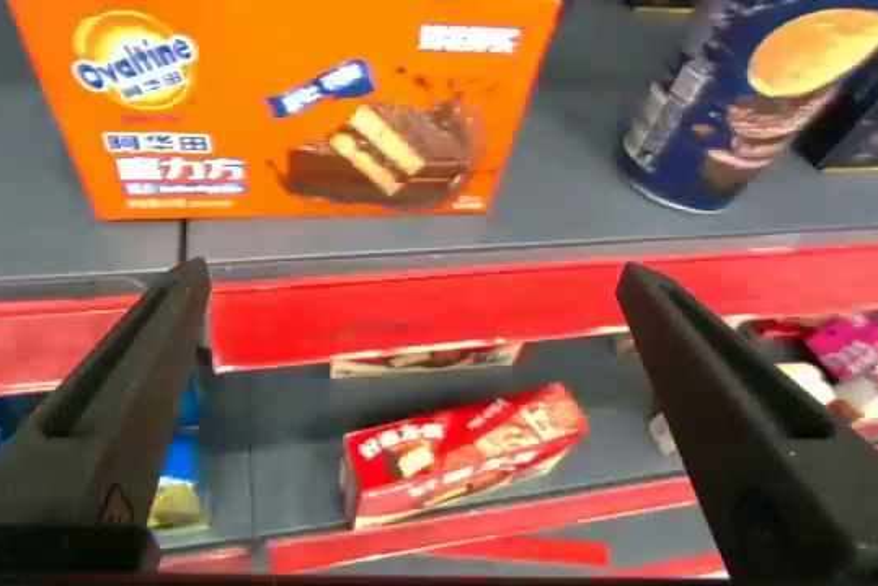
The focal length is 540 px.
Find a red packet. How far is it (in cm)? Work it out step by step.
Position in the image: (464, 449)
Edge pixels: (356, 481), (586, 424)
Span in the image = √((586 − 356)² + (481 − 424)²) = 237 px
Real span ≈ 23.6 cm
Depth = focal length × real span ÷ span in the image = 540 × 23.6 ÷ 237 = 53.8 cm
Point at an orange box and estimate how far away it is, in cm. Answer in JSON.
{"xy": [283, 106], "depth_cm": 20.3}
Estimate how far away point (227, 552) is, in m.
0.529
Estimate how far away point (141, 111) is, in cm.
19.7
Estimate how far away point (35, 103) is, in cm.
28.1
